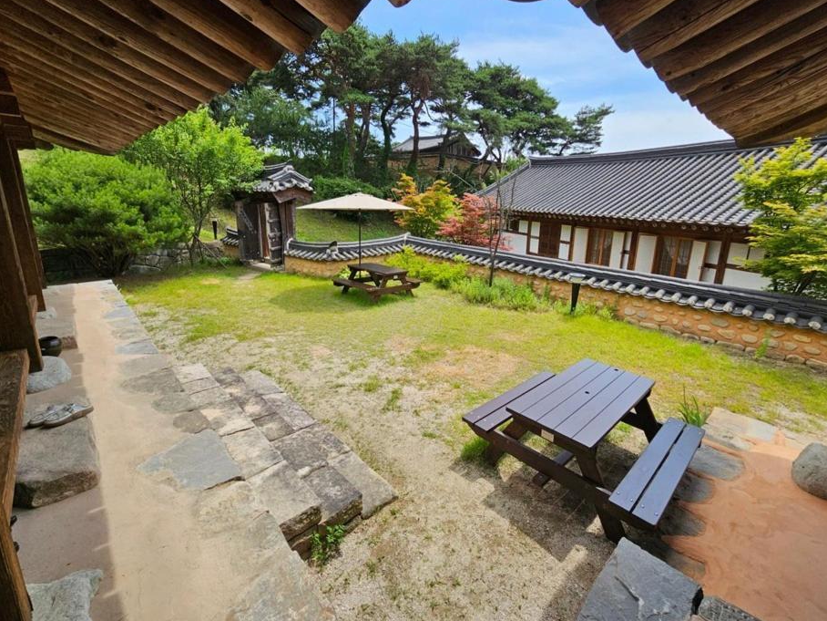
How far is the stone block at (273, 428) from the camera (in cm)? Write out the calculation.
Edge pixels: (253, 421), (294, 432)
Actual span ≈ 37.3 cm
Span in the image = √((294 - 253)² + (432 - 421)²) = 42 px
Focal length ≈ 360 px
Depth = focal length · actual span / span in the image = 360 · 37.3 / 42 = 319.7 cm
